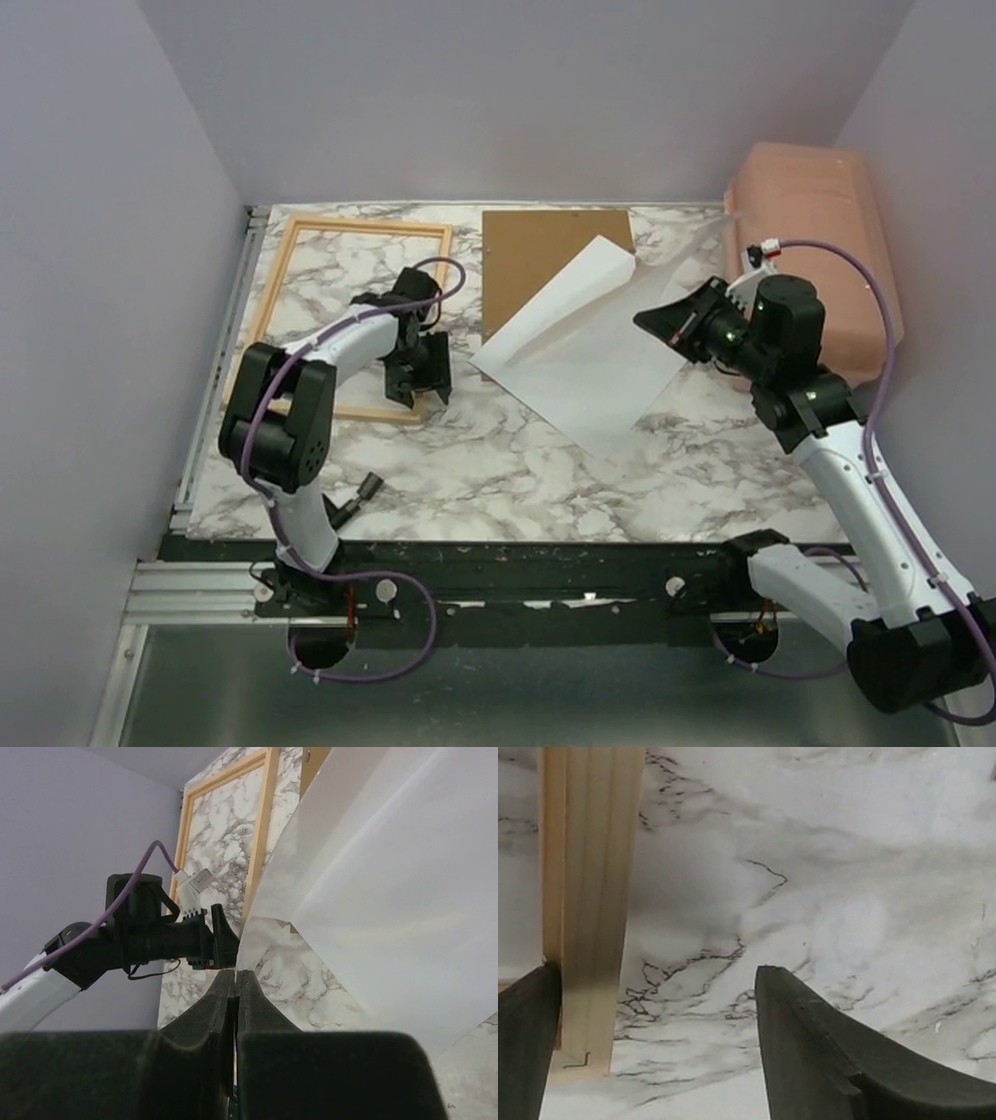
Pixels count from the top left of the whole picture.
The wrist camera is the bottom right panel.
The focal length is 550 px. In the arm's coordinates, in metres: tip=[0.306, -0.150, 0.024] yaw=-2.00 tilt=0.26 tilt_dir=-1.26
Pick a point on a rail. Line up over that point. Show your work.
Rail: pixel (600, 778)
Spot straight below the gripper: (654, 946)
Gap right in the picture ≈ -0.010 m
Gap up in the picture ≈ 0.060 m
Picture right, in the arm's axes = (cos(yaw), sin(yaw)) = (cos(-2.00), sin(-2.00)) = (-0.416, -0.909)
Picture up, in the arm's axes = (-sin(yaw), cos(yaw)) = (0.909, -0.416)
Move = gap right × picture right + gap up × picture up = -0.010 × (-0.416, -0.909) + 0.060 × (0.909, -0.416) = (0.059, -0.016) m
Target = tip + move = (0.306, -0.150) + (0.059, -0.016) = (0.365, -0.166) m
Length of the move = √(0.059² + (-0.016)²) = 0.061 m
Lined up to begin with (within 0.02 m)? 0.061 ≥ 0.02, so no
